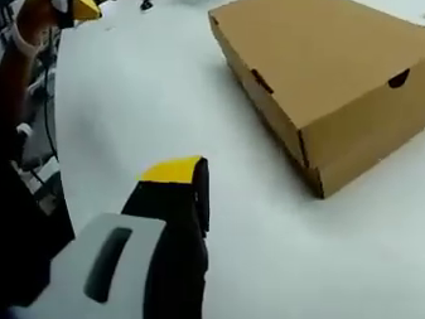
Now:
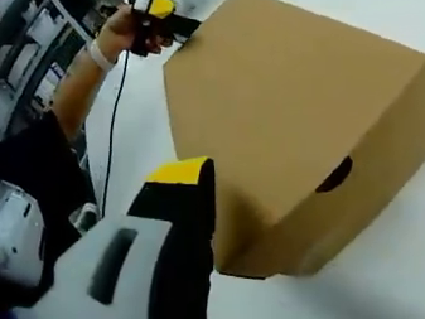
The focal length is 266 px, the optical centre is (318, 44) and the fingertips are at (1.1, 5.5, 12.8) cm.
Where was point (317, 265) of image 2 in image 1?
[329, 189]
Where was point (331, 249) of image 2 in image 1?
[336, 180]
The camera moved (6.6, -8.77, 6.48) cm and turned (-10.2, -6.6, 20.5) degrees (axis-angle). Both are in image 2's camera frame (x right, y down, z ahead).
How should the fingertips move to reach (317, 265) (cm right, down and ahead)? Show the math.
Same point in image 1: (329, 189)
Lens distortion: too large to triangulate
Depth by eye ≈ 13.8 cm
Right of the camera ≈ -0.1 cm
Down from the camera ≈ 15.5 cm
From the fingertips = (right, down, depth) - fingertips = (-0.1, 15.5, 13.8) - (1.1, 5.5, 12.8) = (-1.2, 10.0, 1.0) cm
Between the fingers? no
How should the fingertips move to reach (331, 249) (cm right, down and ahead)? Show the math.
Same point in image 1: (336, 180)
Lens distortion: too large to triangulate
Depth by eye ≈ 13.8 cm
Right of the camera ≈ 0.8 cm
Down from the camera ≈ 13.6 cm
From the fingertips = (right, down, depth) - fingertips = (0.8, 13.6, 13.8) - (1.1, 5.5, 12.8) = (-0.3, 8.1, 1.0) cm
Between the fingers? no
